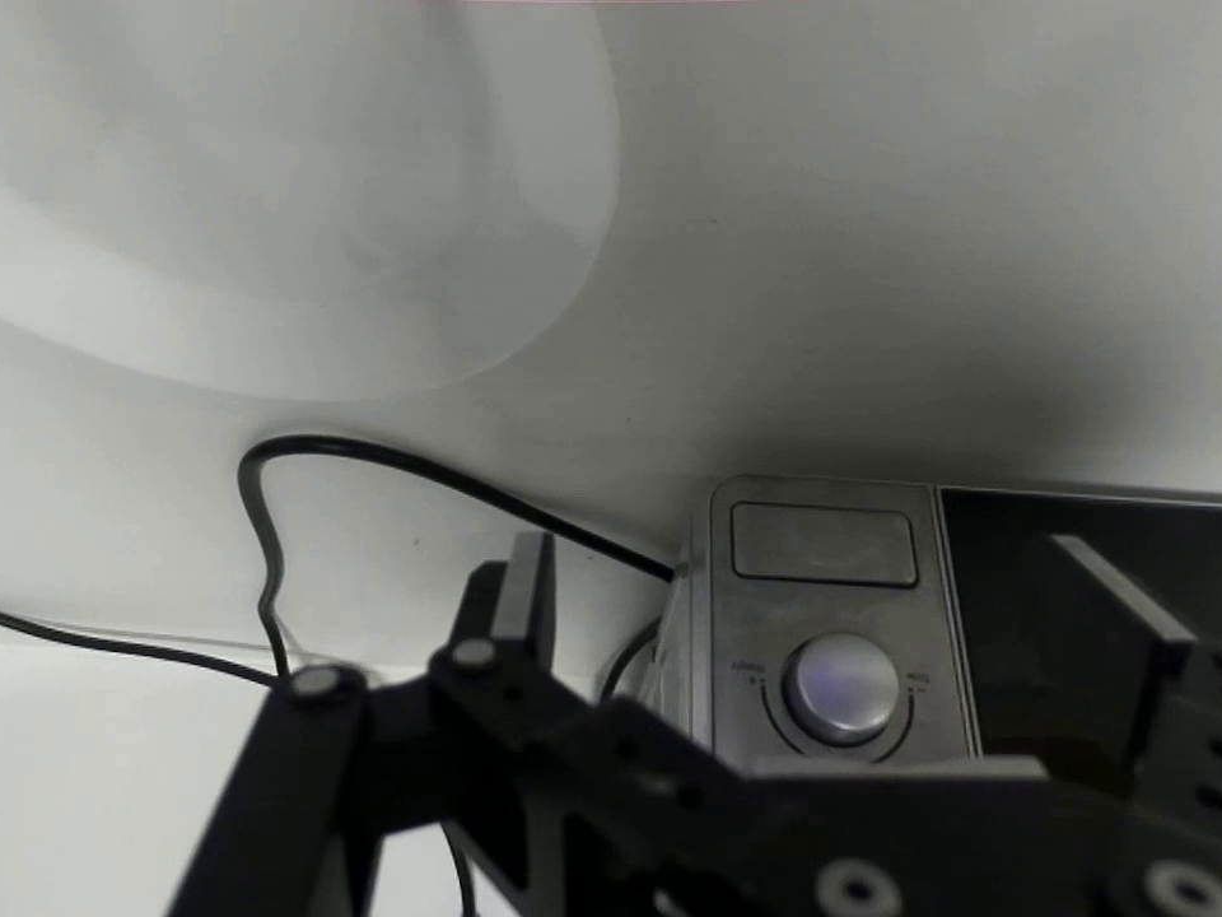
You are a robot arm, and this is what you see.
The silver round knob at <842, 690> — how wide is it in reality?
(A) 0.03 m (B) 0.02 m
Answer:
A
Find the depth of the silver round knob at <842, 690>.
(A) 0.13 m (B) 0.25 m
Answer:
B
Pick the nearer of the grey microwave at <816, 543> and the white plate at <321, 307>.
(A) the grey microwave (B) the white plate
Answer:
B
